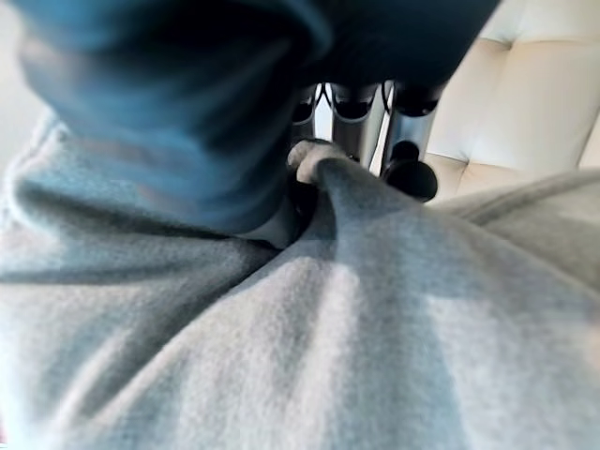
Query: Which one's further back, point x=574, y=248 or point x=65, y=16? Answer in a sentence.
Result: Point x=574, y=248 is the farther one.
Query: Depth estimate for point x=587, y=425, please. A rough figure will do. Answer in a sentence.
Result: I'd estimate 6 centimetres.
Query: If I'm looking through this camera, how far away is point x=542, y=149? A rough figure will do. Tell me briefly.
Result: About 47 centimetres.
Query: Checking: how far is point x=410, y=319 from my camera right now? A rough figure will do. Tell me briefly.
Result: Depth: 8 centimetres.
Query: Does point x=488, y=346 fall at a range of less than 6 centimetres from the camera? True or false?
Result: False
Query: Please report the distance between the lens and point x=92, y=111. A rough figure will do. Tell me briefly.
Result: 5 centimetres.
